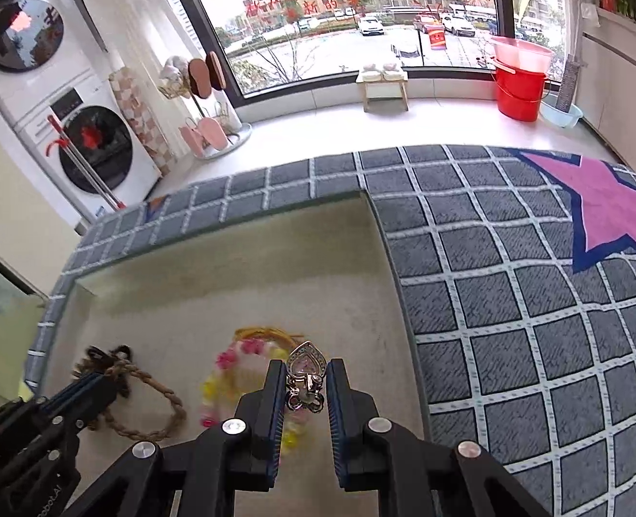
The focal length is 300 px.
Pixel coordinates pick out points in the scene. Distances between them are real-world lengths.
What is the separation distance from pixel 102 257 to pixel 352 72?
5.692ft

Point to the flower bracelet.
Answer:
(225, 376)

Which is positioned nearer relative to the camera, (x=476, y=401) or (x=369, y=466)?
(x=369, y=466)

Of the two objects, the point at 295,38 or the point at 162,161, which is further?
the point at 162,161

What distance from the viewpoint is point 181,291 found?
0.212 meters

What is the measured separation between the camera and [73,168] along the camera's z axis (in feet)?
3.247

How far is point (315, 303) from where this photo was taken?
0.180 metres

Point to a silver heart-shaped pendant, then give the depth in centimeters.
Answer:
(307, 376), 12.1 centimeters

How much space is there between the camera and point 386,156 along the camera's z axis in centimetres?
26.1

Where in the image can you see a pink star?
[612, 207]

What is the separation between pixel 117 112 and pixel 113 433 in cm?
174.4

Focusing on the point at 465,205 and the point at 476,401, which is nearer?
the point at 476,401

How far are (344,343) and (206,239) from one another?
12.2 centimetres

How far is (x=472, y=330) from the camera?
0.148 m

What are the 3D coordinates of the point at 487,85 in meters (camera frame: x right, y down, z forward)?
(1.019, -1.070, 1.353)

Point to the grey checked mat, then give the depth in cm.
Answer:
[529,303], 14.6 cm

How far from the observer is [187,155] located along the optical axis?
5.583 feet

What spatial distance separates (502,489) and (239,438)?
7.0 cm

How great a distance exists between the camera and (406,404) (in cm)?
13.0

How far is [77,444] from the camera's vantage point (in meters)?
0.091

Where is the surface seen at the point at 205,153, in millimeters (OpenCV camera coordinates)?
(-651, -638, 1592)
